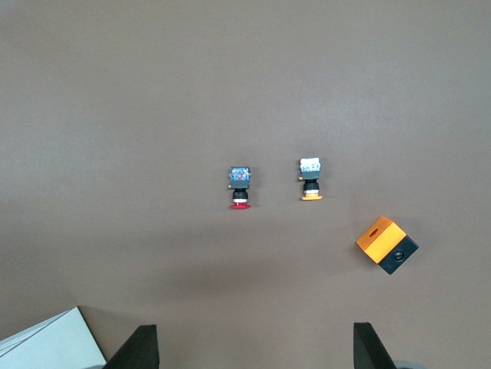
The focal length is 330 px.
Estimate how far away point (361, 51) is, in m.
0.602
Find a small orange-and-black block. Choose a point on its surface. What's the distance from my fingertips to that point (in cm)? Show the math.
Where the fingertips would meet: at (255, 329), depth ≈ 16.4 cm
Small orange-and-black block: at (385, 241), depth ≈ 57.3 cm
Forward = object depth - fingertip depth = 57.3 - 16.4 = 40.9 cm
Right of the fingertips ≈ 19.6 cm
Down from the fingertips ≈ -0.2 cm
Total distance = √(forward² + right² + down²) = √(40.9² + 19.6² + (-0.2)²) = 45.4 cm
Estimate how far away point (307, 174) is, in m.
0.610
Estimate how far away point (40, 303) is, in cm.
69.0
